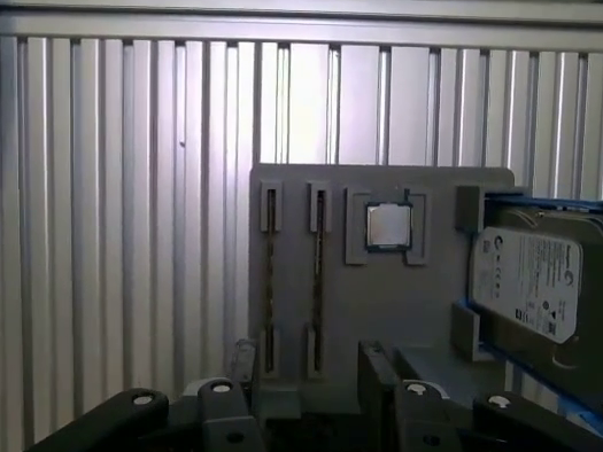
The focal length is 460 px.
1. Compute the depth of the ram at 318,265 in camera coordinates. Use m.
0.351 m.
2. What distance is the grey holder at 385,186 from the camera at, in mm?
350 mm.
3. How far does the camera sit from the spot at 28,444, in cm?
35.1 cm.
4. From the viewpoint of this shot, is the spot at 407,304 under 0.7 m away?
Yes.
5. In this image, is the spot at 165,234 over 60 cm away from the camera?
No.
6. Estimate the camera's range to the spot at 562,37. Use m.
0.362 m.
